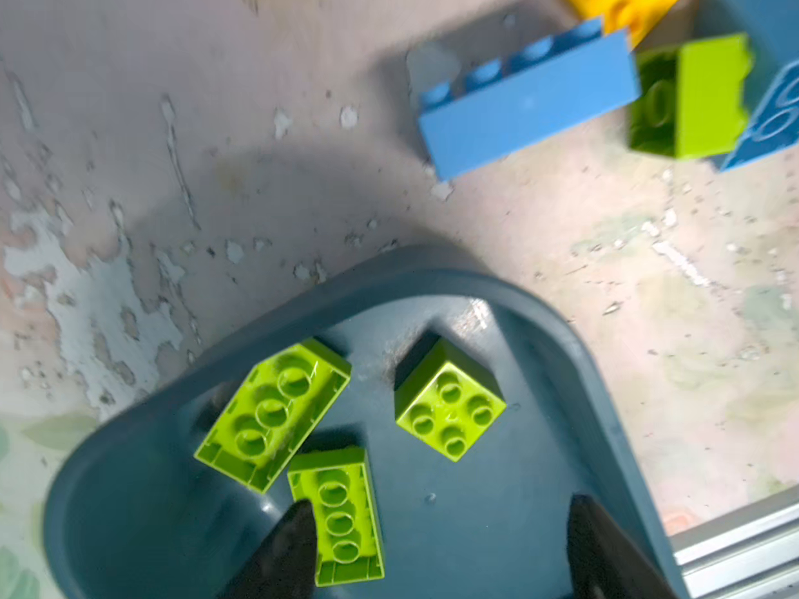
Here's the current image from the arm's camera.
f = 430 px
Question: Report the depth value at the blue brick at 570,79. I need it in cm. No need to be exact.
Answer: About 13 cm from the camera.

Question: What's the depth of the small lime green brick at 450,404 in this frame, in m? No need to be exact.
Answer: It's about 0.16 m away.

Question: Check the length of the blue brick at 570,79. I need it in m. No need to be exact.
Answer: My estimate is 0.07 m.

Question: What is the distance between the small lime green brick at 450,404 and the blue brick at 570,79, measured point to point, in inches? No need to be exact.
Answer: Roughly 4 in in a straight line.

